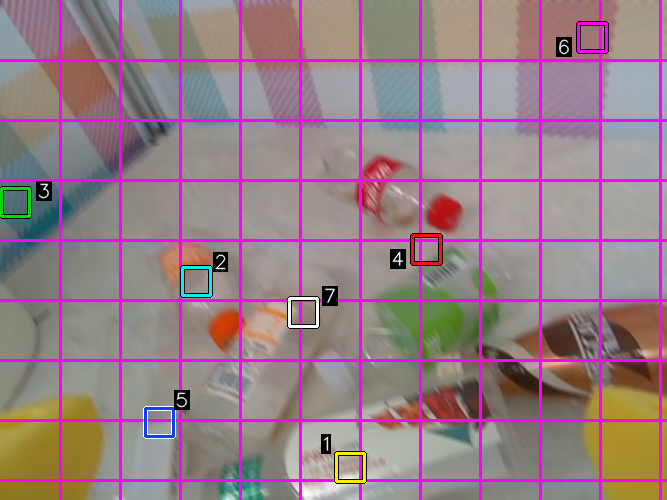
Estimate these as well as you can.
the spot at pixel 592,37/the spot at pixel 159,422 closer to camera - The spot at pixel 159,422.
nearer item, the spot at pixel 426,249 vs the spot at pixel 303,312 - The spot at pixel 303,312.
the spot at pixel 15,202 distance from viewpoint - 67.6 cm.
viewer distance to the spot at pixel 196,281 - 42.1 cm.
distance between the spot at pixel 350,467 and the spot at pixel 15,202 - 64.1 cm.
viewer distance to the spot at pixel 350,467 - 26.8 cm.
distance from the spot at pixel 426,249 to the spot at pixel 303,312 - 14.6 cm.
